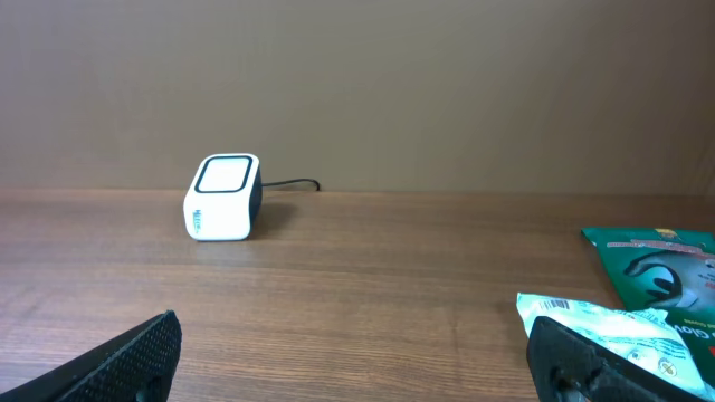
What depth would a depth sensor at the camera report for point (55,290) (centimetres)? Answer: It's roughly 41 cm from the lens.
How much distance lies between point (215,288) and point (179,384), point to point (centimetres)? Answer: About 13 cm.
Compare the depth of point (215,288) and point (545,112); which is closer to the camera? Answer: Point (215,288), by the look of it.
How much distance lies between point (258,39) and point (545,112), point to point (centimetres)? Answer: 46 cm or so.
Point (258,39) and point (560,295): which is further from the camera? Answer: Point (258,39) is the farther one.
quick q: point (183,70) under 100 cm from the cam? Reply YES or NO. Answer: YES
So how far away from us is point (179,384) in this picture (centimetres)? Answer: It's roughly 30 cm from the lens.
